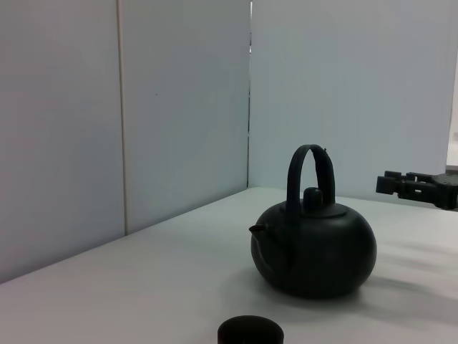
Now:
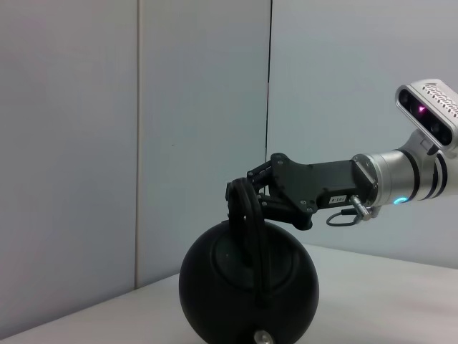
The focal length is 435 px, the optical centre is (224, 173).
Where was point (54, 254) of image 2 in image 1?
[45, 203]
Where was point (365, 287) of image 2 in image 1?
hidden
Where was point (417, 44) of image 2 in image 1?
out of view
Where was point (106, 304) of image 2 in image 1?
[99, 250]
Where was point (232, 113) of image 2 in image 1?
[214, 61]
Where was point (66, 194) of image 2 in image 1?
[53, 144]
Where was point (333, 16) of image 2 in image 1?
out of view
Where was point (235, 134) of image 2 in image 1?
[218, 82]
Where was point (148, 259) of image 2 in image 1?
[137, 206]
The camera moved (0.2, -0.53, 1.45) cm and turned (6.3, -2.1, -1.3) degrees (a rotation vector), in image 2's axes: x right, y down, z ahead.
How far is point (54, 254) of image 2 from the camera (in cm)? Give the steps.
In image 1: (45, 203)
Lens distortion: small
With the camera's turn undone = (45, 203) rotated by (-6.3, 2.1, 1.3) degrees = (60, 247)
Shift in y = 247 − 254 = -7 px, too small to triangulate
Depth by eye ≈ 52.2 cm
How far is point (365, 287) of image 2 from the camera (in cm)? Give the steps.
In image 1: hidden, so can't triangulate
Depth by eye ≈ 66.1 cm
